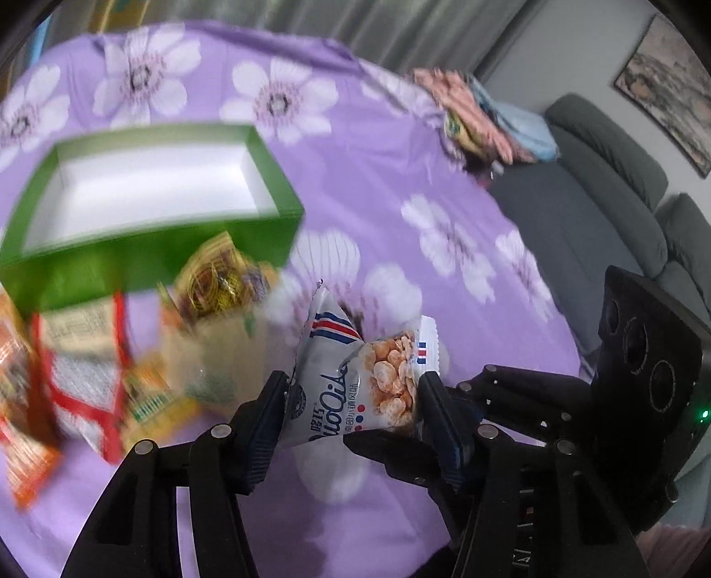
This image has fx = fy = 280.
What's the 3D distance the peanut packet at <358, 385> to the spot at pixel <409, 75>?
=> They're about 0.916 m apart.
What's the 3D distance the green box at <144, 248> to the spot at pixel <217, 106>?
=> They're about 0.422 m apart.
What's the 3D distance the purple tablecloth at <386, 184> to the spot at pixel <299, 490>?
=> They're about 0.481 m apart.
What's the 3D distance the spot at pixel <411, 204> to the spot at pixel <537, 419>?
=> They're about 0.423 m apart.
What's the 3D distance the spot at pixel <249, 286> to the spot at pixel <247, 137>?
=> They're about 0.245 m apart.
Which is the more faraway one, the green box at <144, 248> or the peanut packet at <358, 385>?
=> The green box is more distant.
